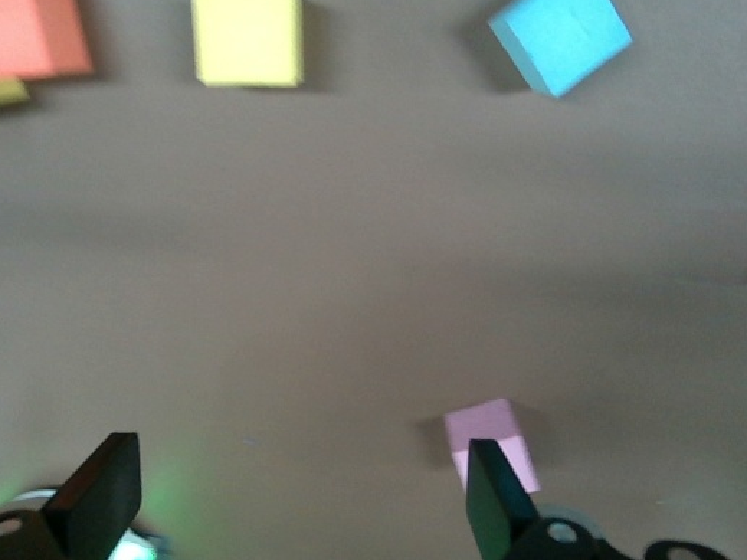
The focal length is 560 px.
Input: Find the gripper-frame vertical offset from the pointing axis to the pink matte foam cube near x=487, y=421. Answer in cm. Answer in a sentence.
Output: The gripper should go 11.8 centimetres down.
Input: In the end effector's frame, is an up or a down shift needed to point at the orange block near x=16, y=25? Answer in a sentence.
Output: The gripper should go up.
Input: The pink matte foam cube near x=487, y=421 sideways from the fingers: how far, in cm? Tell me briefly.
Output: Something like 14.3 centimetres right.
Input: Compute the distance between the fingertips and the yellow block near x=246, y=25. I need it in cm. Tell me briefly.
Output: About 29.7 centimetres from the yellow block near x=246, y=25.
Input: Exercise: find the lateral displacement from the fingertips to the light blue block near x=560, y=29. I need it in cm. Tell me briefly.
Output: 15.2 centimetres right, more or less.
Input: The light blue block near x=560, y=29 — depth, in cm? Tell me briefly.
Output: Depth: 35.8 centimetres.
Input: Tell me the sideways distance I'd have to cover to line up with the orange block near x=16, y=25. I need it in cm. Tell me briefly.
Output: Around 20.8 centimetres left.
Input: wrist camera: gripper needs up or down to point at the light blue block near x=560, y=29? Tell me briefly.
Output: Should be up.
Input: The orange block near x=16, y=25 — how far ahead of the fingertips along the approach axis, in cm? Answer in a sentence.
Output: That'd be 22.6 centimetres.
